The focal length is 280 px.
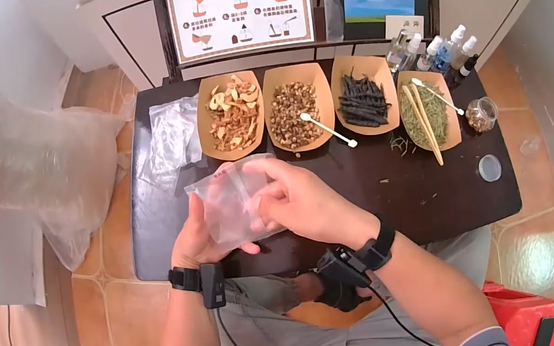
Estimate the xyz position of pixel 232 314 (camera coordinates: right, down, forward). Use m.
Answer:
(-0.088, 0.276, 0.502)

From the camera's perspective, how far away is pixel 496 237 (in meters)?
0.914

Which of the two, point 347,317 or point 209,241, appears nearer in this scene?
point 209,241

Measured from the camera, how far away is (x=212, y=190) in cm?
38.9

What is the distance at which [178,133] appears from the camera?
0.488 meters

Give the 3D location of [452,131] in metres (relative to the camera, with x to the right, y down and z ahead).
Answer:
(0.327, -0.074, 0.453)

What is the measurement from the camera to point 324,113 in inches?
19.39

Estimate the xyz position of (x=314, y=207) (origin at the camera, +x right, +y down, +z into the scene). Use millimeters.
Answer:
(39, 37, 300)

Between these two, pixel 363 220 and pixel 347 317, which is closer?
pixel 363 220

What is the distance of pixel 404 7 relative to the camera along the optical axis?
490 mm

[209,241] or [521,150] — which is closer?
[209,241]

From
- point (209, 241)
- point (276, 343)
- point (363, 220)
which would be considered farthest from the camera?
point (276, 343)

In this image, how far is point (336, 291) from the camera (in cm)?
74.3

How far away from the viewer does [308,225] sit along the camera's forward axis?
302 millimetres

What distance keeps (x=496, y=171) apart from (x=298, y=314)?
31.01 inches

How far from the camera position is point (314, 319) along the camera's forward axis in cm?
91.4

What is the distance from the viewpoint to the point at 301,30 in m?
0.534

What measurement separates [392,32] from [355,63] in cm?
12.8

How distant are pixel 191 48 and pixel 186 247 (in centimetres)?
40.1

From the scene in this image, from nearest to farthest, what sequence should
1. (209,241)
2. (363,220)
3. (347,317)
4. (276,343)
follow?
(363,220)
(209,241)
(276,343)
(347,317)

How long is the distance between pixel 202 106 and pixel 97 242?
3.284 feet

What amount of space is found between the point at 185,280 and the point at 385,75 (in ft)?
1.643

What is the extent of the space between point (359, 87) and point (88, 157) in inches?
38.78
